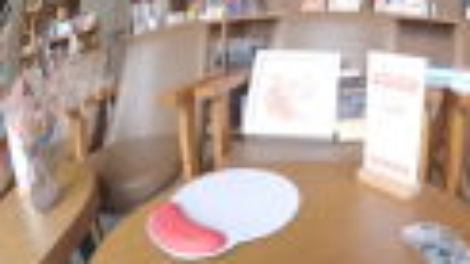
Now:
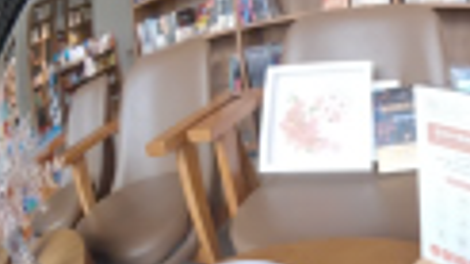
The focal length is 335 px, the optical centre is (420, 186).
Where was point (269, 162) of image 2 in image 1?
[251, 125]
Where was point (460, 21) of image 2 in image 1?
[420, 32]
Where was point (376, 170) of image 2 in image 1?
[335, 138]
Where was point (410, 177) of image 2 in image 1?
[360, 145]
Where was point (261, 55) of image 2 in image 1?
[241, 46]
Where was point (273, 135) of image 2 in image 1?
[256, 105]
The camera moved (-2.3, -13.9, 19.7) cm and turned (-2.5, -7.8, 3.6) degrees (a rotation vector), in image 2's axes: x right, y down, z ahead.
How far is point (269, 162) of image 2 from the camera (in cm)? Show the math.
In image 1: (251, 125)
Lens distortion: too large to triangulate
Depth by eye ≈ 80.6 cm
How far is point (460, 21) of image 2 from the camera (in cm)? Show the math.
In image 1: (420, 32)
Lens distortion: too large to triangulate
Depth by eye ≈ 183.9 cm
